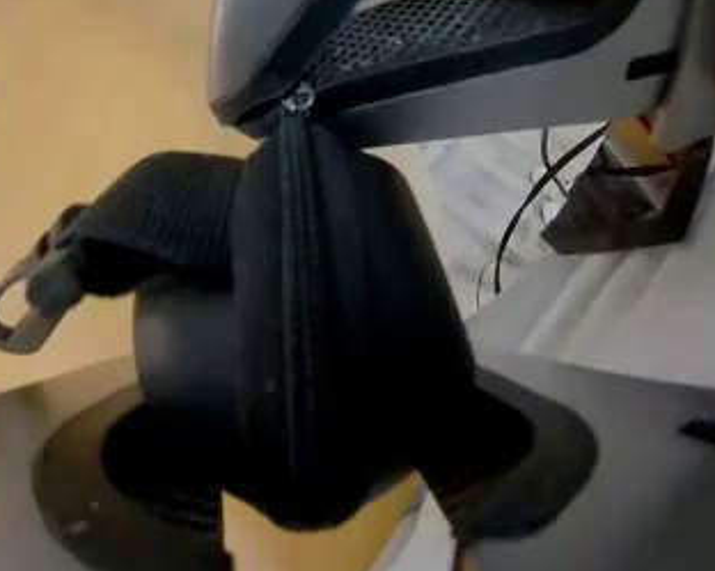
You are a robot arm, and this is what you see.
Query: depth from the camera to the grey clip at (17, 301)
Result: about 0.190 m
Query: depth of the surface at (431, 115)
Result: about 0.062 m
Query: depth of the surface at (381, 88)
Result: about 0.057 m
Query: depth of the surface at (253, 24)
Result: about 0.040 m
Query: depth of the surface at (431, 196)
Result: about 0.389 m
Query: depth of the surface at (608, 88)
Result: about 0.056 m
